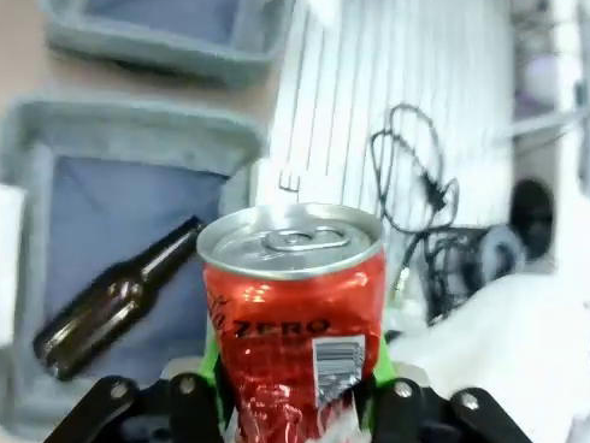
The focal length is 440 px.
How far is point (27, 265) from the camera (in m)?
0.36
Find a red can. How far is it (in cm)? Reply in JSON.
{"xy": [293, 272], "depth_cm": 10.1}
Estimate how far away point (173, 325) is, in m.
0.40
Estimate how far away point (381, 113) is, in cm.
47.6
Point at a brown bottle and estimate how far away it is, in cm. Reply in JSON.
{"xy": [116, 301], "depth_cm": 35.3}
